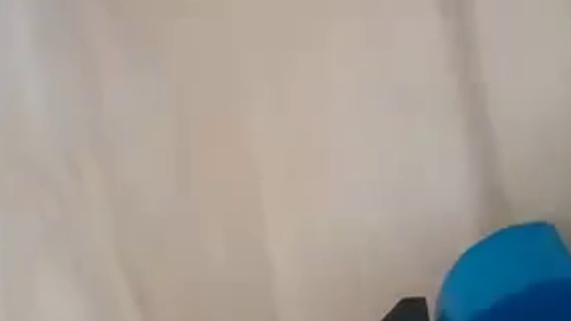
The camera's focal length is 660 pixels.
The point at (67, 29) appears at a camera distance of 16 centimeters.
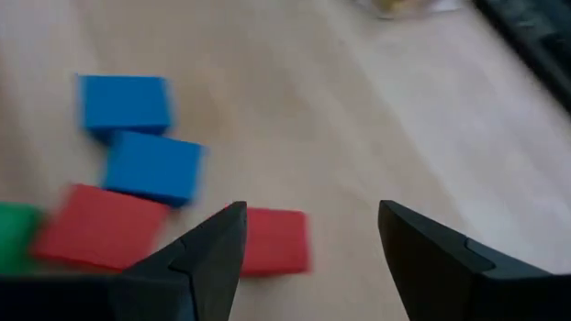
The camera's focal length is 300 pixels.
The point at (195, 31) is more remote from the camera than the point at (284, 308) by 6 centimeters.
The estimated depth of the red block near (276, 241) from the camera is 14 centimeters.
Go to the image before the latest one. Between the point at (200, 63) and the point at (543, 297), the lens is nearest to the point at (543, 297).
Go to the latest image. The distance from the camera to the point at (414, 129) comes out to 25 centimeters.
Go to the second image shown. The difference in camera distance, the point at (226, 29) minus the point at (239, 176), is 5 centimeters.
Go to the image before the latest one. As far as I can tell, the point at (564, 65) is 12 centimeters from the camera.
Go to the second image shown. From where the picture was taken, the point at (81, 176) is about 14 centimeters away.
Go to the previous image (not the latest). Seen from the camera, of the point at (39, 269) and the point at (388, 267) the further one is the point at (39, 269).
